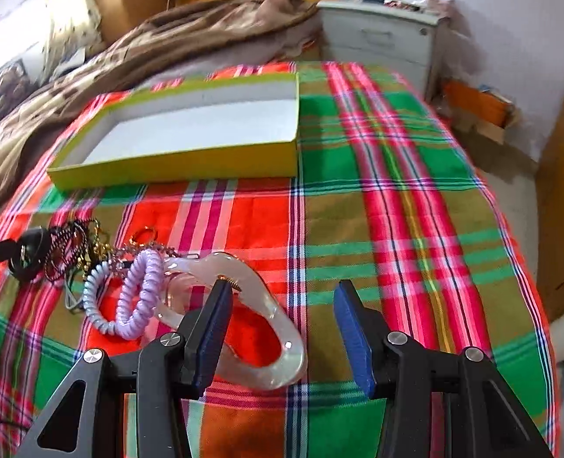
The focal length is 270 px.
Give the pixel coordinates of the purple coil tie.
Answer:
(140, 298)

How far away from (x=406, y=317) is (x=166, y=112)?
34.5 cm

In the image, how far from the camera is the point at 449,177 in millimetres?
193

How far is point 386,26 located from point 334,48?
0.691 feet

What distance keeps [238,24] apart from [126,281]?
1.101 meters

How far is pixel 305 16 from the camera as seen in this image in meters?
0.676

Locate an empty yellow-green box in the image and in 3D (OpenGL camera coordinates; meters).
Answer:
(177, 165), at (-0.082, 0.050, -0.198)

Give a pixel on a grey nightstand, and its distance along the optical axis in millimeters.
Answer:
(379, 36), 637 millimeters

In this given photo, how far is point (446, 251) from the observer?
15.4cm

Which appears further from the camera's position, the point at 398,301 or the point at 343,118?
the point at 343,118

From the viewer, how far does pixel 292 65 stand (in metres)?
0.363

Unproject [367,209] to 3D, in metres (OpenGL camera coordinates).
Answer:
(0.059, 0.013, -0.180)

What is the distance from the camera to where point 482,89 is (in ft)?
2.380

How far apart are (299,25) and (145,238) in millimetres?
854

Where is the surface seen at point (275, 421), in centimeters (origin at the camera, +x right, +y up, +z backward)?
(-0.3, -9.1, -10.4)

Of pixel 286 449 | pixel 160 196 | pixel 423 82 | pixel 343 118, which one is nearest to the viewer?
pixel 286 449

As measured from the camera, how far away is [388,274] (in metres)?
0.150

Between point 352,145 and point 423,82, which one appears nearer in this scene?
point 352,145

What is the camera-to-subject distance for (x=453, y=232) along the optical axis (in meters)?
0.162

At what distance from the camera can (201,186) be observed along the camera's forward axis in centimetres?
20.9
